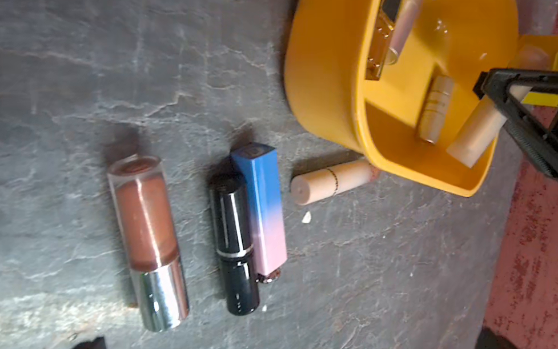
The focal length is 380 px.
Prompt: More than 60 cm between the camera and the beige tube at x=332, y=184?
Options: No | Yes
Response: No

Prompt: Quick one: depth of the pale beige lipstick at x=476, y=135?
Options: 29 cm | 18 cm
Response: 29 cm

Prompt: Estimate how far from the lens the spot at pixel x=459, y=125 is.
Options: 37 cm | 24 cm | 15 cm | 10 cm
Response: 37 cm

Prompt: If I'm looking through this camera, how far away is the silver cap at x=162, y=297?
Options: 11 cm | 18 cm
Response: 18 cm

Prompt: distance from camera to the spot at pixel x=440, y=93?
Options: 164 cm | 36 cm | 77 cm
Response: 36 cm

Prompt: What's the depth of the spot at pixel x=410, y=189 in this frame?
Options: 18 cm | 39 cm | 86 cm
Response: 39 cm

